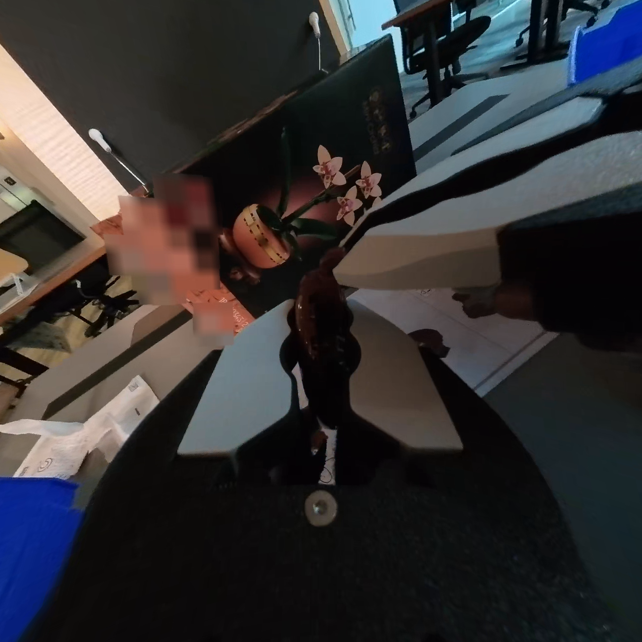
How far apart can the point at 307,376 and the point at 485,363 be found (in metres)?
0.164

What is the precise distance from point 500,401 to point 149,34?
1.443 ft

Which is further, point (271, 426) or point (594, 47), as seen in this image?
point (594, 47)

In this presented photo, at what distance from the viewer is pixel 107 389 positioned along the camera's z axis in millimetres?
422

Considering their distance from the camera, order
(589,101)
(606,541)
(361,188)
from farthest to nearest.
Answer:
(361,188) → (606,541) → (589,101)

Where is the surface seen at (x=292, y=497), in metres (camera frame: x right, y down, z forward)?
(-0.005, 0.034, 0.051)

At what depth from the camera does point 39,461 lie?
1.098 feet

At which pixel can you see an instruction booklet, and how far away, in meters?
[486, 333], 0.221 meters

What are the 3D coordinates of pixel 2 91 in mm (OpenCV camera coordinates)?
(-287, -206, 242)

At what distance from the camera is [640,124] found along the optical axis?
76 millimetres

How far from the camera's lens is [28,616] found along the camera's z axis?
18.6cm

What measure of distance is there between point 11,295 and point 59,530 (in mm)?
1921

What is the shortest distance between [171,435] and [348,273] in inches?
2.81

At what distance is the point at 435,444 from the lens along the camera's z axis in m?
0.064

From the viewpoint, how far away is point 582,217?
52 mm

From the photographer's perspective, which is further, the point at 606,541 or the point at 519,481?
the point at 606,541

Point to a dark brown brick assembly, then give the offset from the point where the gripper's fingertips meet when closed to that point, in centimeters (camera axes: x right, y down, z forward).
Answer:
(318, 323), offset (-0.1, 1.0, -3.8)

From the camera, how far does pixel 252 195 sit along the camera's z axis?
0.235m

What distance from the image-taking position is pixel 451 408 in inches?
2.86
